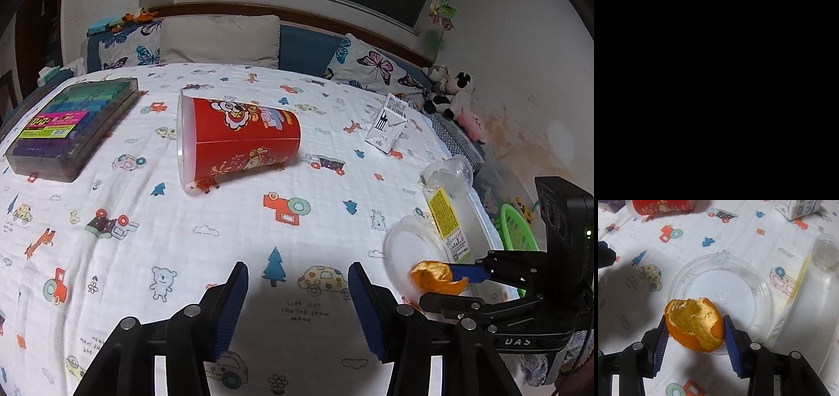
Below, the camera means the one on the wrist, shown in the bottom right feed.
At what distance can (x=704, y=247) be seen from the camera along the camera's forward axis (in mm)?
179

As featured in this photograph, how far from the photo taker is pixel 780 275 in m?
0.157

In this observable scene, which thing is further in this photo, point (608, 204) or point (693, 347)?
point (608, 204)

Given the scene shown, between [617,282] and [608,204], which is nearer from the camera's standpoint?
[617,282]

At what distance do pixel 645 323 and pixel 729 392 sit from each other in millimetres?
116

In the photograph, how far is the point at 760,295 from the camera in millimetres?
149

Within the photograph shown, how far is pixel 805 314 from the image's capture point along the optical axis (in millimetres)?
137

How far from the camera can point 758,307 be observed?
0.145 meters

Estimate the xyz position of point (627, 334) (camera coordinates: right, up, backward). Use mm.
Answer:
(-104, -46, -140)

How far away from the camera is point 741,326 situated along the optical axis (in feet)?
0.455

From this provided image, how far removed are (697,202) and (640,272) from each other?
0.171 metres

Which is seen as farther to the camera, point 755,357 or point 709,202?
point 709,202

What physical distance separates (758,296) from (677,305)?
3.33 inches

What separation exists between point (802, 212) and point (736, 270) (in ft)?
0.562

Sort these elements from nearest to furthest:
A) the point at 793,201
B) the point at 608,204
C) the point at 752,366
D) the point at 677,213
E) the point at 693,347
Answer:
1. the point at 752,366
2. the point at 693,347
3. the point at 793,201
4. the point at 677,213
5. the point at 608,204

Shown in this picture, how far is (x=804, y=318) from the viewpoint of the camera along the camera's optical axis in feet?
0.445

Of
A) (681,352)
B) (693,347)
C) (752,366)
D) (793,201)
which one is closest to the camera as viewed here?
(752,366)

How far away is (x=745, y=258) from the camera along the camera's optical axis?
16.9 centimetres

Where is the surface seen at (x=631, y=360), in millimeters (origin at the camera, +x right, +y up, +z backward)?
(-45, -36, -62)

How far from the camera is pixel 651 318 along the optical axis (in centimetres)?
14.7

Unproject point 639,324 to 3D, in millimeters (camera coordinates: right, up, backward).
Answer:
(-89, -33, -145)

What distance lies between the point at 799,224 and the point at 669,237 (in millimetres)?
215

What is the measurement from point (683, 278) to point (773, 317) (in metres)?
0.110
